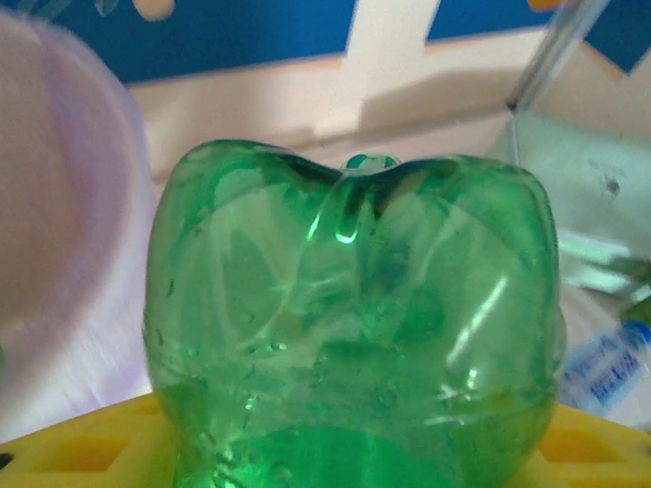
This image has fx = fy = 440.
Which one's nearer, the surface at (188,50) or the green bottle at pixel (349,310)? The green bottle at pixel (349,310).
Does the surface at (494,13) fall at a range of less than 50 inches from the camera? yes
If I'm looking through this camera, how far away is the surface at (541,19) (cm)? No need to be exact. Approximately 68 centimeters.
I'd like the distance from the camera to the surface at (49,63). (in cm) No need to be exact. 22 centimeters, roughly.
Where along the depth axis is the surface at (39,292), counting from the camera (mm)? It's roughly 392 millimeters from the lens.
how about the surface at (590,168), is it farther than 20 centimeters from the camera yes
